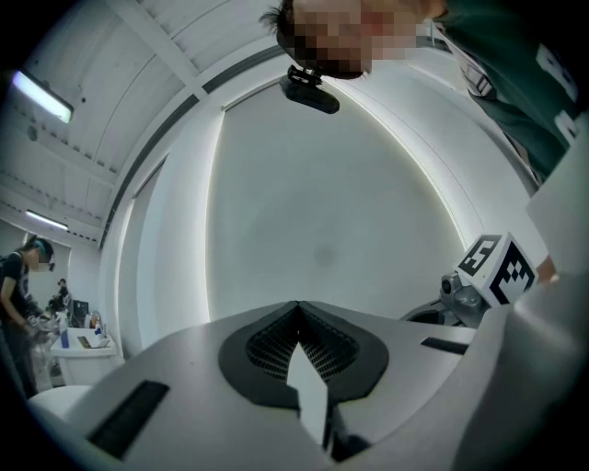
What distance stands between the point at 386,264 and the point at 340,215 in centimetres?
15.4

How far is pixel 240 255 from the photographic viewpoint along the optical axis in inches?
15.43

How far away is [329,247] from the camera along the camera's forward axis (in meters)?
0.32

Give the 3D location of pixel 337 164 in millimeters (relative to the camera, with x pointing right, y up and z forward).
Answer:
(123, 207, 367)

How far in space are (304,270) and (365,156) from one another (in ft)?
1.18

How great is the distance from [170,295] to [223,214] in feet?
1.02

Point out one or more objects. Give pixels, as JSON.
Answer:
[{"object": "person", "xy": [17, 284]}]

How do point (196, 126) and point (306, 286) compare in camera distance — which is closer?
point (306, 286)

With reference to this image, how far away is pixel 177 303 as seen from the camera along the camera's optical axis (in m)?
0.31

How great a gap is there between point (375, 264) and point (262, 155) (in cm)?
51.8

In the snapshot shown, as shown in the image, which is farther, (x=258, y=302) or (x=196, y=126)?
(x=196, y=126)

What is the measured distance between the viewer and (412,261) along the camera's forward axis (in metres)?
0.24

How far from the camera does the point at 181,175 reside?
445 mm

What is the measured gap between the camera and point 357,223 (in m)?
0.31

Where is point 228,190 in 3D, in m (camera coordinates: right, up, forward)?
(-0.251, 0.172, 0.488)

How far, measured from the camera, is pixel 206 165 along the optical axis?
1.874 feet

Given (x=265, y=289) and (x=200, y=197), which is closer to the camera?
(x=265, y=289)

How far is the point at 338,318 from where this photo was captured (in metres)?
0.07
